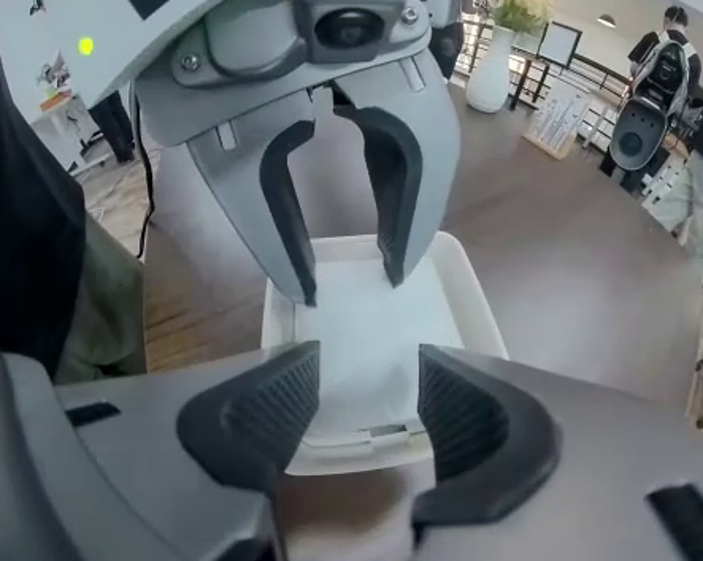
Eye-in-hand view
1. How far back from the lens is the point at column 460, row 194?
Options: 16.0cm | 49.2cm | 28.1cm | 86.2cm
28.1cm
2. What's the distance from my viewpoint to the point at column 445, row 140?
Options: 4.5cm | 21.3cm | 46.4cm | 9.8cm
9.8cm
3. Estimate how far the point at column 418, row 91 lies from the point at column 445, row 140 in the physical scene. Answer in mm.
27mm
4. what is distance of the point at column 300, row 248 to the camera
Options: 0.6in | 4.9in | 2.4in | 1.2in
4.9in
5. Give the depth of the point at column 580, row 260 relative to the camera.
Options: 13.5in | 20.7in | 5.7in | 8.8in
8.8in
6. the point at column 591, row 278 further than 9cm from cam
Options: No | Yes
Yes
